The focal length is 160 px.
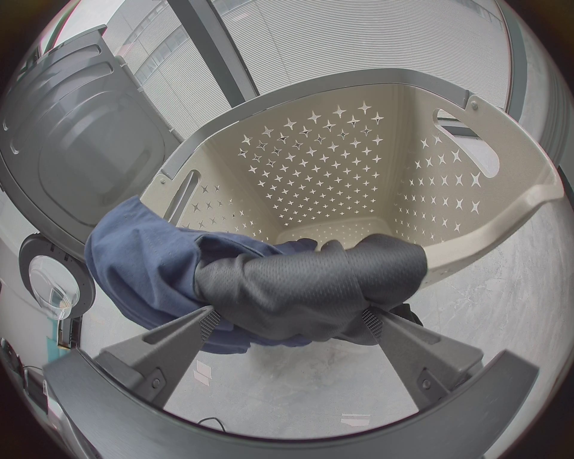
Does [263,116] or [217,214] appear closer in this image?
[263,116]

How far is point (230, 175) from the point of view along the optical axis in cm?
28.2

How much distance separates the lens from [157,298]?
2.94 inches

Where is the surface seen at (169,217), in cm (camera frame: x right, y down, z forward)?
(-15.9, -1.6, 17.8)

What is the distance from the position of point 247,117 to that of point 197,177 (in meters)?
0.127

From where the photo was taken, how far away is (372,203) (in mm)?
352

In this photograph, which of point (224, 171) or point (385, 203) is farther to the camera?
point (385, 203)

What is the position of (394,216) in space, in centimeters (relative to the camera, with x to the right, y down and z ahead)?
(25.2, -3.1, 31.9)

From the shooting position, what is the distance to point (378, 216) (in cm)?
38.3

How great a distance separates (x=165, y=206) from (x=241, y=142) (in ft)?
0.543

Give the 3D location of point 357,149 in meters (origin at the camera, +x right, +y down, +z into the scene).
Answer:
(0.126, -0.143, 0.245)

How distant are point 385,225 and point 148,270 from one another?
459mm

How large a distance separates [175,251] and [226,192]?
0.221 metres

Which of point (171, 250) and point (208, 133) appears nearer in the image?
point (171, 250)

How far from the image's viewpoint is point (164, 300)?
0.076 meters

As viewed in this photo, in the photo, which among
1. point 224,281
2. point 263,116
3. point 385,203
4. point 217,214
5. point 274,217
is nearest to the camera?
point 224,281

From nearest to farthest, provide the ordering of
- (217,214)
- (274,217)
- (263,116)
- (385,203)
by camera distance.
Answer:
(263,116) → (217,214) → (385,203) → (274,217)

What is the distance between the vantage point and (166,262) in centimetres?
7.9

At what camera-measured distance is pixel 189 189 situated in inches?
8.35

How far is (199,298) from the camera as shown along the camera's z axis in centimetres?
8.1

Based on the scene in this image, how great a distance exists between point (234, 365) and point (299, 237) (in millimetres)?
403

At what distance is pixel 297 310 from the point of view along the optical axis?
66 millimetres
